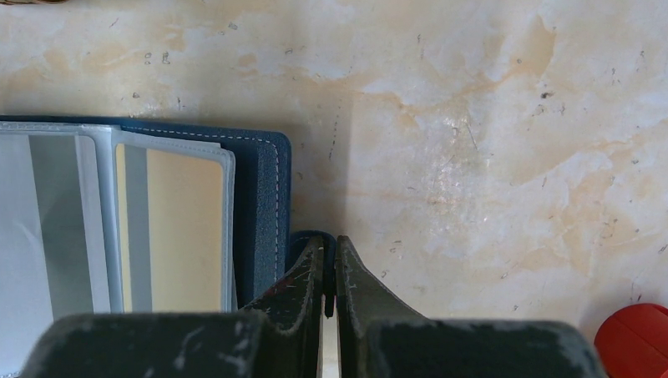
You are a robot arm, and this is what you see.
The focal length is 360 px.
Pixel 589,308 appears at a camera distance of 0.16m.
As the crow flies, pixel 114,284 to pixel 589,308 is 0.20m.
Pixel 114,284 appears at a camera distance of 0.14m.
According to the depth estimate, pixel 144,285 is 0.14m from the camera.
